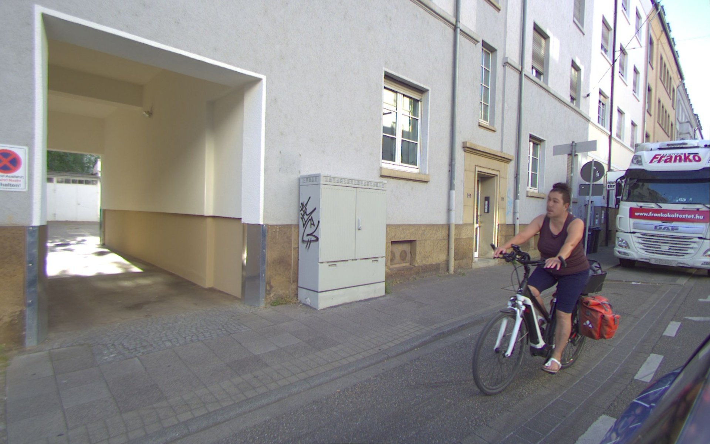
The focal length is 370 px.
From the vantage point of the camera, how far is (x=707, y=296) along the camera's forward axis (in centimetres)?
719

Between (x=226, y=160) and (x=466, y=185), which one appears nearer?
(x=226, y=160)

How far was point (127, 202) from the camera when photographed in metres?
10.1

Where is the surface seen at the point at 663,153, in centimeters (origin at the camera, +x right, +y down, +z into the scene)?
(883, -175, 1035)

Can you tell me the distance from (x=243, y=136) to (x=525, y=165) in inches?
357

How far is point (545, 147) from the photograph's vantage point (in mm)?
12424

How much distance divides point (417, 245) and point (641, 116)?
2429cm

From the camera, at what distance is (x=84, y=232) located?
1654cm

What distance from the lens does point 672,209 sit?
392 inches

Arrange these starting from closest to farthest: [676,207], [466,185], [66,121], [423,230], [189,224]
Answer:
[189,224], [423,230], [466,185], [676,207], [66,121]

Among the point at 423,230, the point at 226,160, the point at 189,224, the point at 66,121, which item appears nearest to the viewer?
the point at 226,160

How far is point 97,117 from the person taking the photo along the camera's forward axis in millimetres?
12311

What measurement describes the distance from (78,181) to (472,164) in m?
32.0

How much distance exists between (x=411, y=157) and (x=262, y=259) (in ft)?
14.4

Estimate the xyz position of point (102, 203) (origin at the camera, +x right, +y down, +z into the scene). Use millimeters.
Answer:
(-8440, -478, 12527)

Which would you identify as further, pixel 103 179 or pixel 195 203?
pixel 103 179

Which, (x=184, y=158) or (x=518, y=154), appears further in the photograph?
(x=518, y=154)

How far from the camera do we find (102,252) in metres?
10.3

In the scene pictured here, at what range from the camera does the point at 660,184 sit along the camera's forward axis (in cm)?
1028

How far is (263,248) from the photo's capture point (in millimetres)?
5079

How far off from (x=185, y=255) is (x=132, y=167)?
13.5ft

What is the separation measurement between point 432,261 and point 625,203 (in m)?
7.08

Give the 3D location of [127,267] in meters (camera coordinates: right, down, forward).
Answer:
(-4.77, 1.02, 7.87)
